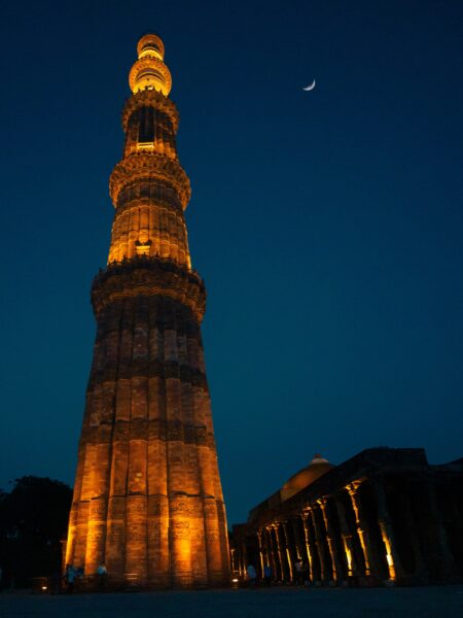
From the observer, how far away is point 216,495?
2495cm

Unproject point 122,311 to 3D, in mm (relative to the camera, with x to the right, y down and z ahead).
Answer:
(-6265, 148, 29250)

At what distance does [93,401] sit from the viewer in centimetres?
2628

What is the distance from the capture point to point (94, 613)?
9.29 metres

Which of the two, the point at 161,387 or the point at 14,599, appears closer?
the point at 14,599

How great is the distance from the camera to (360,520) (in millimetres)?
18828

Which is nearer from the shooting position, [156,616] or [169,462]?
[156,616]

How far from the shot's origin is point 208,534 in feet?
76.4

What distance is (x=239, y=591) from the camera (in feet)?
61.3

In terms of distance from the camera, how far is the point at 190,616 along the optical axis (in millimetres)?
7887

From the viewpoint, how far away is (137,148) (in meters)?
37.4

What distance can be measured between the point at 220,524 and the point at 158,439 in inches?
197

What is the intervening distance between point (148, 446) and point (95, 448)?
2685 millimetres

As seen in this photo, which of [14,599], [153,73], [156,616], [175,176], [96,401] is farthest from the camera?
[153,73]

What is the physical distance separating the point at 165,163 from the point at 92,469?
71.4 feet

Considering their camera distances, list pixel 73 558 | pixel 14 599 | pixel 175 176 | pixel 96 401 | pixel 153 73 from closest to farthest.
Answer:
pixel 14 599, pixel 73 558, pixel 96 401, pixel 175 176, pixel 153 73

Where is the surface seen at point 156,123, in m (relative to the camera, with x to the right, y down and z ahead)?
(-5.86, -14.59, 39.81)

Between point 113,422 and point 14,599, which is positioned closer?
point 14,599

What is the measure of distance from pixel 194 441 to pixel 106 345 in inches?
286

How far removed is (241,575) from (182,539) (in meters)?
8.54

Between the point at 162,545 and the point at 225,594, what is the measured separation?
6.15 metres

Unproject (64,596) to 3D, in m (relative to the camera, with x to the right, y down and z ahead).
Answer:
(-5.73, 9.85, 17.36)

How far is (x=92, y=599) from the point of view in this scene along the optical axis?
49.6 ft
